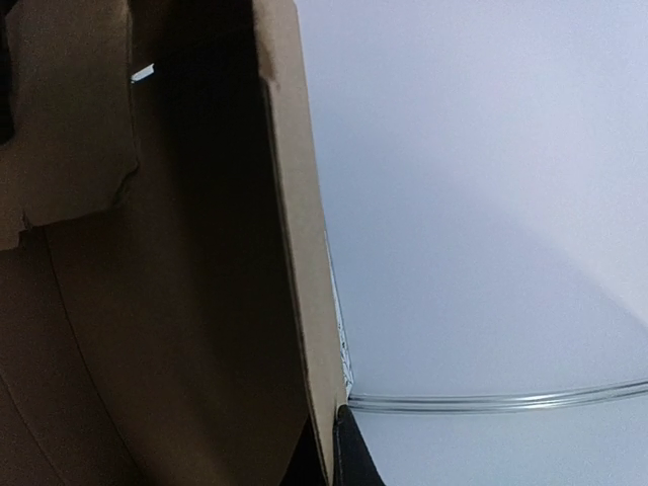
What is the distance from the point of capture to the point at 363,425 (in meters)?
0.710

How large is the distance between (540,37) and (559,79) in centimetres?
7.4

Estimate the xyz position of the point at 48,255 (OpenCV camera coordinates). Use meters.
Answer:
(-0.162, 0.009, 0.156)

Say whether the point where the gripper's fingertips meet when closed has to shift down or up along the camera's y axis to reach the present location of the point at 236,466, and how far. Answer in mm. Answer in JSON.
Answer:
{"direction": "down", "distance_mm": 62}

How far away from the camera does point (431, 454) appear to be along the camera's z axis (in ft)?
1.951

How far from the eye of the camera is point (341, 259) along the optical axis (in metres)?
0.659

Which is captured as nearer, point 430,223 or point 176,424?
point 176,424

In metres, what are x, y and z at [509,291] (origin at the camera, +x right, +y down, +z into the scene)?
(0.345, 0.094, 0.581)

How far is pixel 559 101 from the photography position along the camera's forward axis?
44.1 cm

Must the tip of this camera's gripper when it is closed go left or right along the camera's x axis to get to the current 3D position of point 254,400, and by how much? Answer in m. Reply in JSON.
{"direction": "left", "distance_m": 0.031}

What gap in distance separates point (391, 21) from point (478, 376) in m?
0.716

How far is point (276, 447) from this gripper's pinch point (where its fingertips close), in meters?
0.059

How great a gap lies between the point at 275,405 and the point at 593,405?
33.08 inches

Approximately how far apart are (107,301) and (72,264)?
34 millimetres

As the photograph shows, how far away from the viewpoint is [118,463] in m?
0.175

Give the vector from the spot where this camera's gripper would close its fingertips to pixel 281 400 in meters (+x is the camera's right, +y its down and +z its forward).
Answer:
(-0.019, 0.011, 0.033)

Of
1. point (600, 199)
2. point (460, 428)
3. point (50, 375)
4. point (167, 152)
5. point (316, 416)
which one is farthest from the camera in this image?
point (460, 428)

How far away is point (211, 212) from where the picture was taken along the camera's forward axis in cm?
11.9

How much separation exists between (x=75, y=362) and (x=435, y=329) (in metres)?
0.626

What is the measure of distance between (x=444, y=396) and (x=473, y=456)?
6.65 inches

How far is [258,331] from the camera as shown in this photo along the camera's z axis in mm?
123

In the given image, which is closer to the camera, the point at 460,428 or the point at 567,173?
the point at 567,173

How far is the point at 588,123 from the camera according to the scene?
434 millimetres

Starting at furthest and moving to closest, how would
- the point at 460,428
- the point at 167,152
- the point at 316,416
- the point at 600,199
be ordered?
1. the point at 460,428
2. the point at 600,199
3. the point at 167,152
4. the point at 316,416

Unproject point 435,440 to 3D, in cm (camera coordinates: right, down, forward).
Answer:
(23.5, 42.6, 62.7)

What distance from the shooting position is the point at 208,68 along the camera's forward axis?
4.21 inches

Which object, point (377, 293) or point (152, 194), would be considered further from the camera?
point (377, 293)
